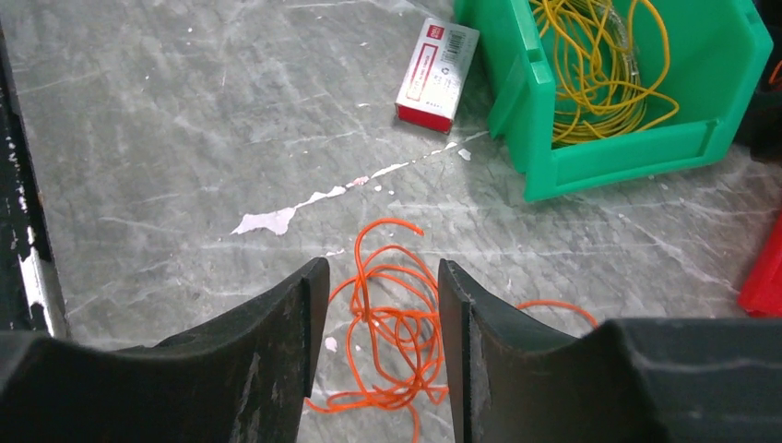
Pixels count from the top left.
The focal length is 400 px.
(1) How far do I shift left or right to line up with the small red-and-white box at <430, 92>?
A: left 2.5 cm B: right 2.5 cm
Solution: B
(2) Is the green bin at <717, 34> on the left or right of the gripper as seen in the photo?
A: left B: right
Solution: B
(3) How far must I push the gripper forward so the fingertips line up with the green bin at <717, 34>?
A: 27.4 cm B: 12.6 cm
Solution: B
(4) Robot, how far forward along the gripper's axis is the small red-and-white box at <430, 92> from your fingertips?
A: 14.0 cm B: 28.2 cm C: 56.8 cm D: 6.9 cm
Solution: A
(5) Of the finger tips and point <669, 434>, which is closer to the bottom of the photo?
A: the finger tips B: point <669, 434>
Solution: B
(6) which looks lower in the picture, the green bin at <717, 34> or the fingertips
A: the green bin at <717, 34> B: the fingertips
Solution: B
